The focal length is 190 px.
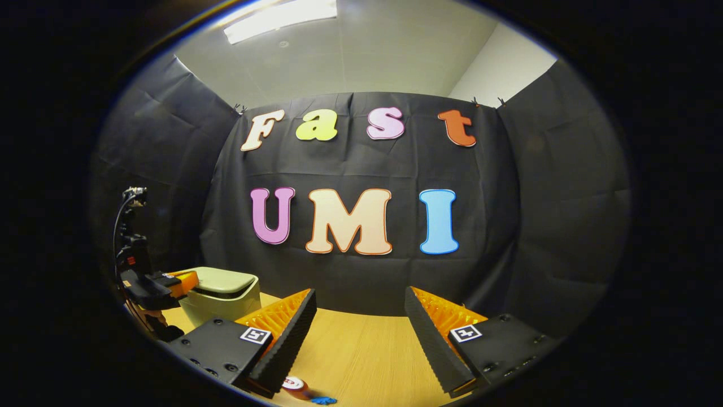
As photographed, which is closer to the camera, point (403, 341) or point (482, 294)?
point (403, 341)

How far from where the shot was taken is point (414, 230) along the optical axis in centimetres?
70.7

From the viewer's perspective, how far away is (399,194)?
753 mm

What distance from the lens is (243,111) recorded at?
40.89 inches

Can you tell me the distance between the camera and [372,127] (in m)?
0.85

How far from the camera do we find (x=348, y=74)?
1.72 metres

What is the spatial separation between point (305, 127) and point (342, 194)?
523 millimetres

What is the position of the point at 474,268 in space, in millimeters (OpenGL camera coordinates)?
(479, -294, -628)

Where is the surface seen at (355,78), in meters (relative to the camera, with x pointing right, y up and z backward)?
(-0.089, 1.935, -1.810)

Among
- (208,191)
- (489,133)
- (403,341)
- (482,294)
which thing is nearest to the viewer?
(403,341)

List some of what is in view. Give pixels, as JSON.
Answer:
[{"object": "bin", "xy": [223, 293]}]

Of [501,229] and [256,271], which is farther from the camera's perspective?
[256,271]

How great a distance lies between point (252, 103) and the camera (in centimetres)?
207.1

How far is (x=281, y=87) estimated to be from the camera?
183.1cm

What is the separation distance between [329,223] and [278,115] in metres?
0.90

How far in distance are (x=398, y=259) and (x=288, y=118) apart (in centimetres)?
109.2

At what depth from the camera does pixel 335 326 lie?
562 millimetres

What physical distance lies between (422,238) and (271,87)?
2818mm
